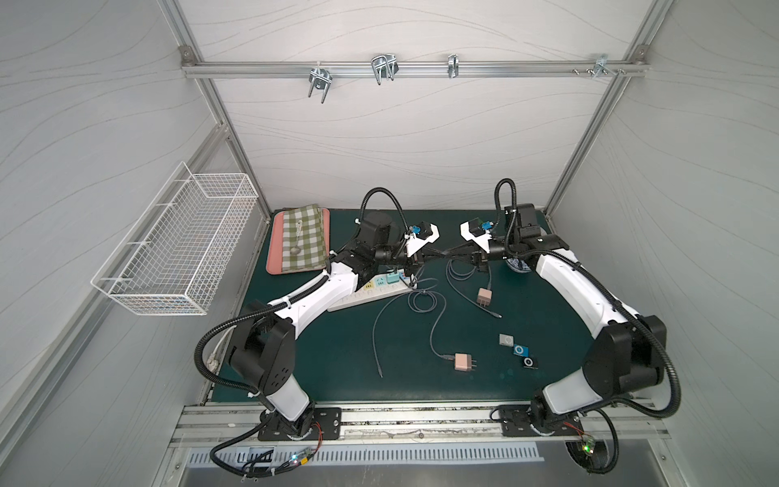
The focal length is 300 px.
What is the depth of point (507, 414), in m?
0.76
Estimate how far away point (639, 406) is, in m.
0.46
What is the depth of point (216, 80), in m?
0.86
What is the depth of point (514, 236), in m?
0.66
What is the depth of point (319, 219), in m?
1.19
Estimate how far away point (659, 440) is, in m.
0.73
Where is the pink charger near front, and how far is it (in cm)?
(463, 362), 82.8 cm
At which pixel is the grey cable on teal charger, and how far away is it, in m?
(374, 353), 0.874 m
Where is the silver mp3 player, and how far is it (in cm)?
(504, 339), 89.0 cm
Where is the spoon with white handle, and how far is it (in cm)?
(296, 251), 109.1 cm
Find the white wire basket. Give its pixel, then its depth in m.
(175, 257), 0.693 m
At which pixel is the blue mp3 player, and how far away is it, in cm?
(519, 350), 86.4 cm
